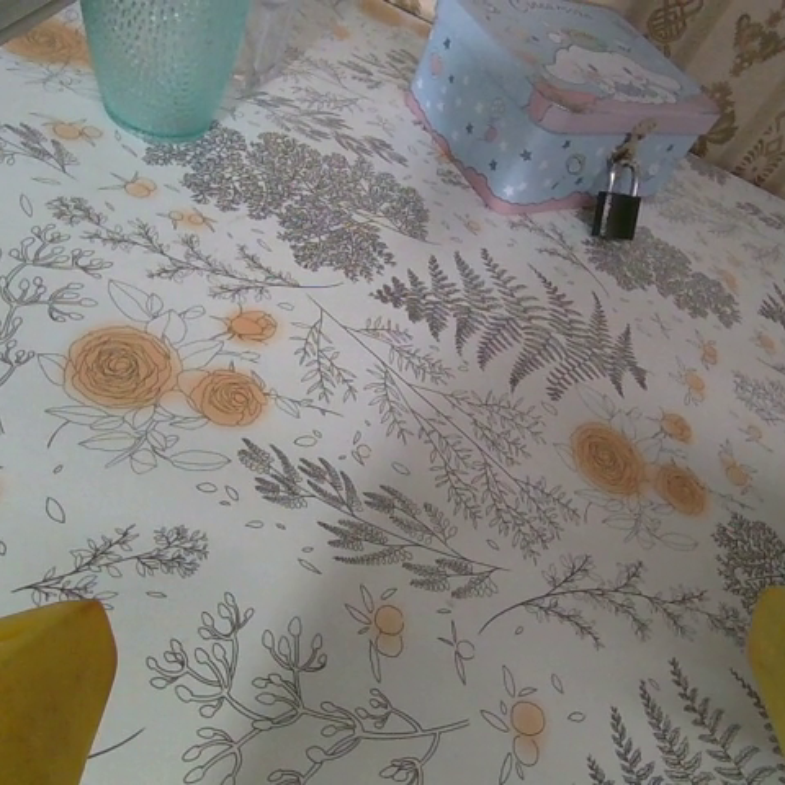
Q1. If the cup tows the padlock behind it, which way is the pair heading in the image, right or left?
A1. left

Q2. Is the sign of range_to(the cup) minus range_to(the padlock) negative or positive?
A2. negative

Q3. Is the pixel column number of the box at column 530, row 89 higher than that of the image's centre column?
A3. yes

Q4. Would the cup have to move rightward in the image to sit directly above or below the padlock?
A4. yes

